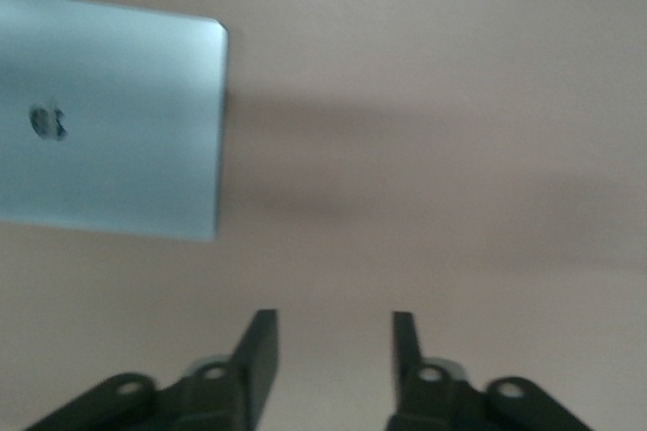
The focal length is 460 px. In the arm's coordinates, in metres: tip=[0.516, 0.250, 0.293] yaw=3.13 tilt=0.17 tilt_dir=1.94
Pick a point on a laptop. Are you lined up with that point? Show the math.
Laptop: at (107, 91)
Spot straight below the gripper: (332, 152)
Error right in the picture ≈ -0.200 m
Error up in the picture ≈ 0.065 m
Picture right, in the arm's axes = (cos(yaw), sin(yaw)) = (cos(3.13), sin(3.13)) = (-1.000, 0.012)
Picture up, in the arm's axes = (-sin(yaw), cos(yaw)) = (-0.012, -1.000)
Move = error right * picture right + error up * picture up = -0.200 * (-1.000, 0.012) + 0.065 * (-0.012, -1.000) = (0.199, -0.067) m
Goal = tip + move = (0.516, 0.250) + (0.199, -0.067) = (0.715, 0.183) m
Distance to move = sqrt(0.199^2 + (-0.067)^2) = 0.210 m
Lined up (within 0.02 m)? 0.210 >= 0.02, so no
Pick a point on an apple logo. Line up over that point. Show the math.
Apple logo: at (47, 116)
Spot straight below the gripper: (332, 152)
Error right in the picture ≈ -0.257 m
Error up in the picture ≈ 0.043 m
Picture right, in the arm's axes = (cos(yaw), sin(yaw)) = (cos(3.13), sin(3.13)) = (-1.000, 0.012)
Picture up, in the arm's axes = (-sin(yaw), cos(yaw)) = (-0.012, -1.000)
Move = error right * picture right + error up * picture up = -0.257 * (-1.000, 0.012) + 0.043 * (-0.012, -1.000) = (0.256, -0.046) m
Goal = tip + move = (0.516, 0.250) + (0.256, -0.046) = (0.772, 0.204) m
Distance to move = sqrt(0.256^2 + (-0.046)^2) = 0.260 m
Lined up before moving (within 0.02 m)? 0.260 >= 0.02, so no
